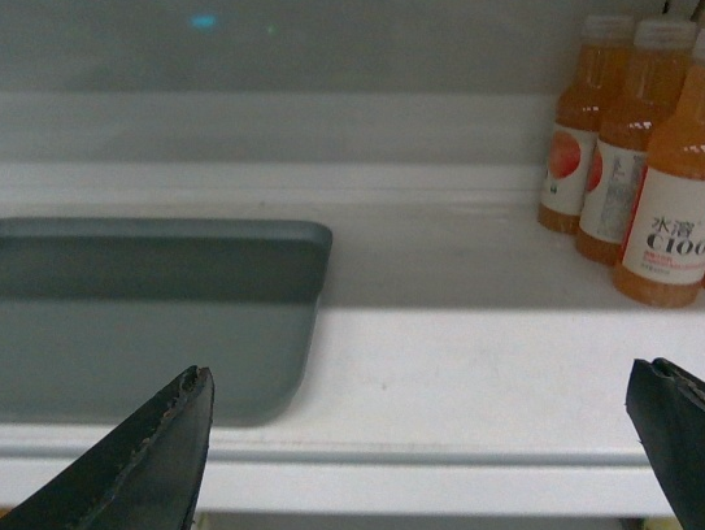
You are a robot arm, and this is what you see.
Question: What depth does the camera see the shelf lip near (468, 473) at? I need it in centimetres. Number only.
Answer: 27.6

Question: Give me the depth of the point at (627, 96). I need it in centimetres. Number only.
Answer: 41.7

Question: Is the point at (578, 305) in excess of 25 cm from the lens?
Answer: yes

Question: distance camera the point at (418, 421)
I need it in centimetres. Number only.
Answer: 30.1

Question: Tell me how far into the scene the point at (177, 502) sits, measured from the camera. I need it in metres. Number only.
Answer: 0.086

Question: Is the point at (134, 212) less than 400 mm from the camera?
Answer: no

